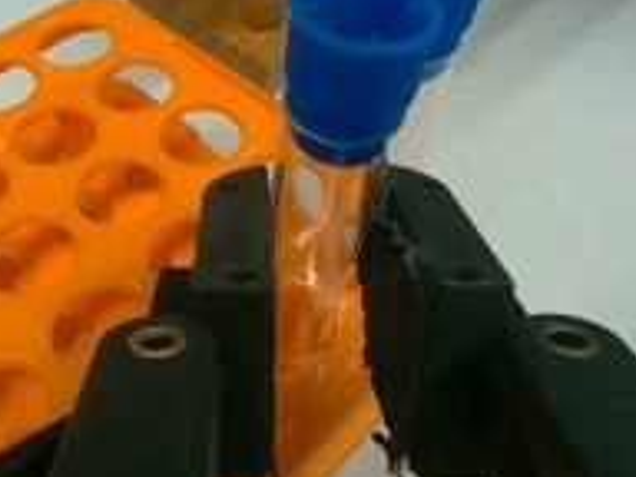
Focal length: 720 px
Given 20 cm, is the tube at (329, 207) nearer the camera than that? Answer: yep
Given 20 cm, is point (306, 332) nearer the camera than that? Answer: yep
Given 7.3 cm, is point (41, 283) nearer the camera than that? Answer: nope
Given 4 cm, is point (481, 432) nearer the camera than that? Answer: nope
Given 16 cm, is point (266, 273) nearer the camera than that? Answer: yep
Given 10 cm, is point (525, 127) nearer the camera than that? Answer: nope
